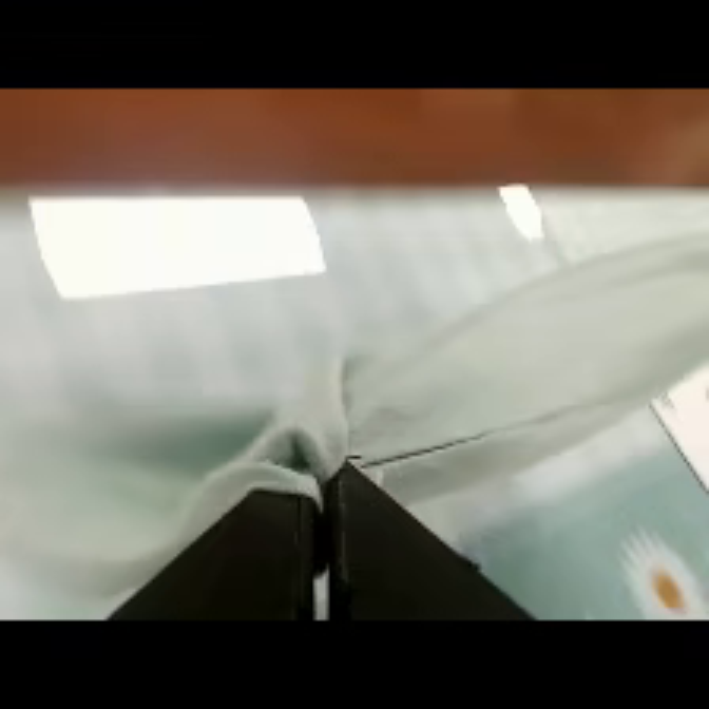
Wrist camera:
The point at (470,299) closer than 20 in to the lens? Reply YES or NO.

NO.

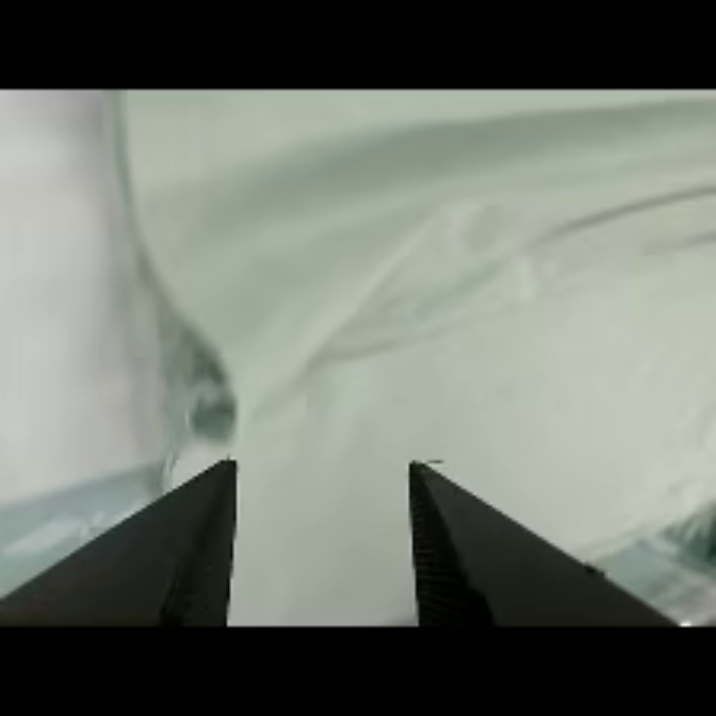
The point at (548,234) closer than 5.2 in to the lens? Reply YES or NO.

NO.

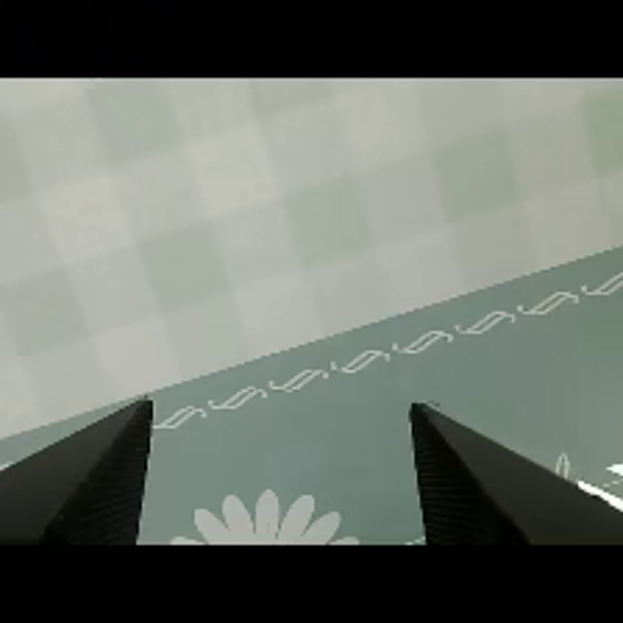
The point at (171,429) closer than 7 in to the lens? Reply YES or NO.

NO.

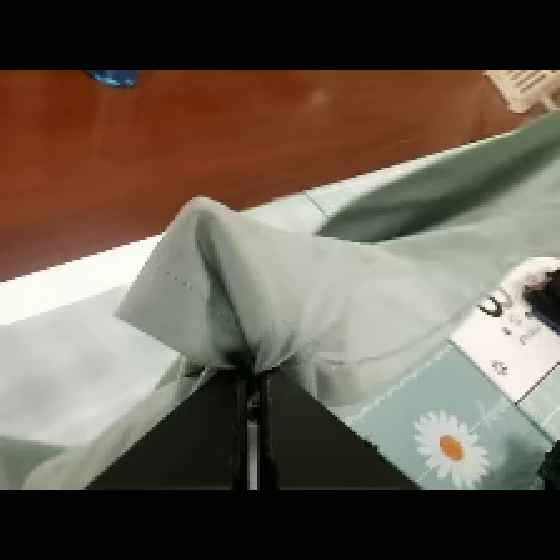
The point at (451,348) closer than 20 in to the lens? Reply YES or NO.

NO.

